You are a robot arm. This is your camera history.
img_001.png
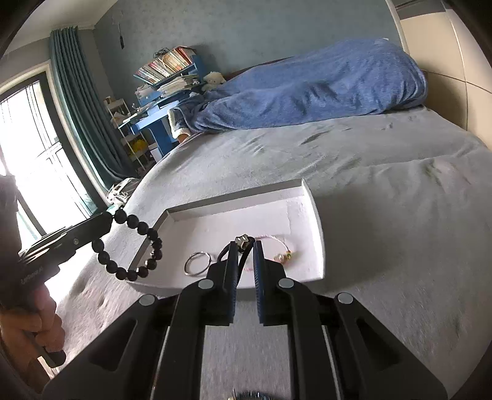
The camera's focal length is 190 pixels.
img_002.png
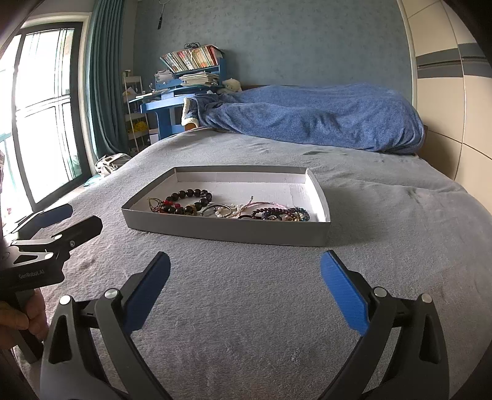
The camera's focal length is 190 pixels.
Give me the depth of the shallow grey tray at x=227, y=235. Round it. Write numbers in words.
Twenty-three centimetres
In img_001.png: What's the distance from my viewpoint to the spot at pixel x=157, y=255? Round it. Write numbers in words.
Eighteen centimetres
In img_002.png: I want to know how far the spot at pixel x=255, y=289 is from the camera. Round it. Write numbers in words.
Seventeen centimetres
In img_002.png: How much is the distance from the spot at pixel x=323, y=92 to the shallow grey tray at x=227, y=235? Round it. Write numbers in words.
One hundred thirteen centimetres
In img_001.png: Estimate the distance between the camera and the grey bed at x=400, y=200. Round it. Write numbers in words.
Twenty-three centimetres
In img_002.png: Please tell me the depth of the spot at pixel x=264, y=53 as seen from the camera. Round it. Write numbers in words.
One hundred thirty-four centimetres
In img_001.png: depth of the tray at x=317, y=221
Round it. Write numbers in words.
Twenty-two centimetres
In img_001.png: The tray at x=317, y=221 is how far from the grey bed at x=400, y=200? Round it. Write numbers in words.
Sixteen centimetres
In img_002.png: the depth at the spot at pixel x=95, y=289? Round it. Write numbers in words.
Fifteen centimetres
